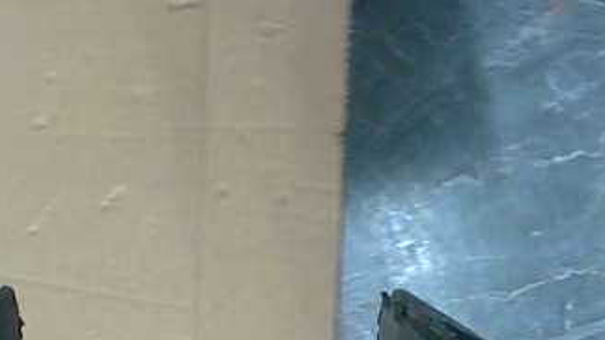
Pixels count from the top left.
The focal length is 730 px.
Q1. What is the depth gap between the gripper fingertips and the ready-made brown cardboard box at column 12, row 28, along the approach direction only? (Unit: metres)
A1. ~0.139 meters.

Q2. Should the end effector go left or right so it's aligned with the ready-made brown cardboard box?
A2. Left.

